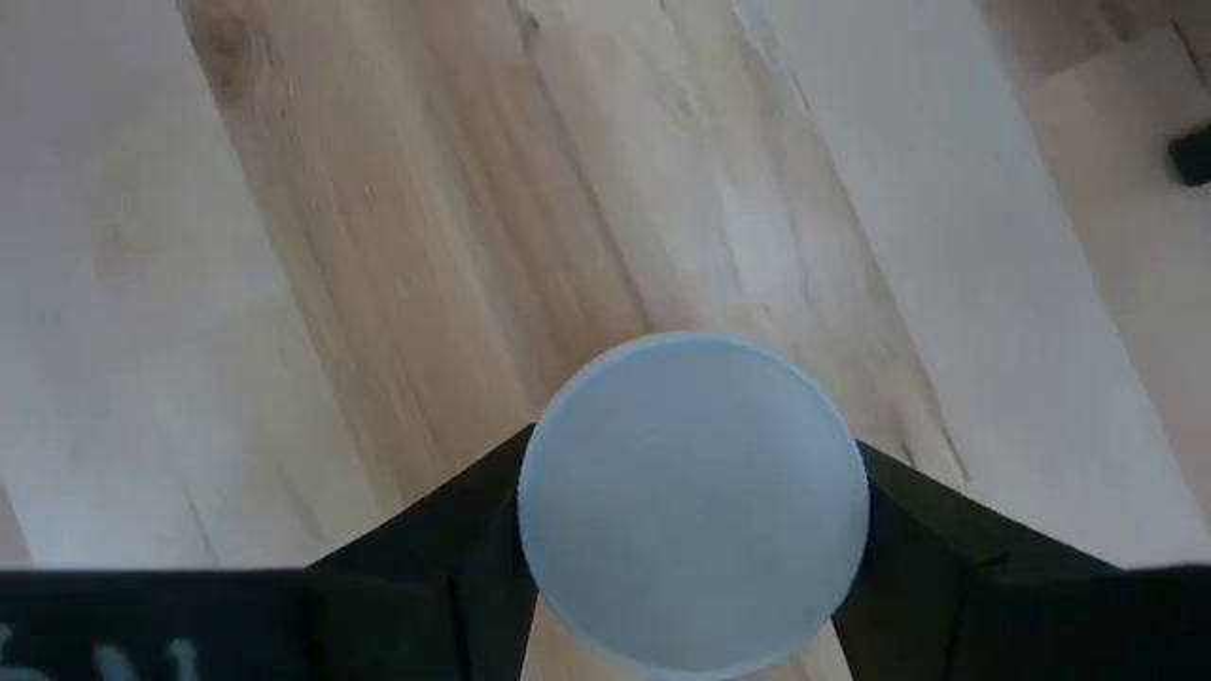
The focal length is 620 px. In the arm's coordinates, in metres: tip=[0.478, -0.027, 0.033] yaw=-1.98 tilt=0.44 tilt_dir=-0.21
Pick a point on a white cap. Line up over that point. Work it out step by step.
White cap: pixel (691, 500)
Spot straight below the gripper: (672, 449)
Offset right in the picture ≈ 0.002 m
Offset up in the picture ≈ -0.002 m
Picture right, in the arm's axes = (cos(yaw), sin(yaw)) = (cos(-1.98), sin(-1.98)) = (-0.398, -0.917)
Picture up, in the arm's axes = (-sin(yaw), cos(yaw)) = (0.917, -0.398)
Move = offset right · picture right + offset up · picture up = 0.002 · (-0.398, -0.917) + (-0.002) · (0.917, -0.398) = (-0.003, -0.001) m
Target = tip + move = (0.478, -0.027) + (-0.003, -0.001) = (0.475, -0.028) m
Distance to move = √((-0.003)² + (-0.001)²) = 0.003 m
Lined up already (within 0.02 m)? 0.003 < 0.02, so yes
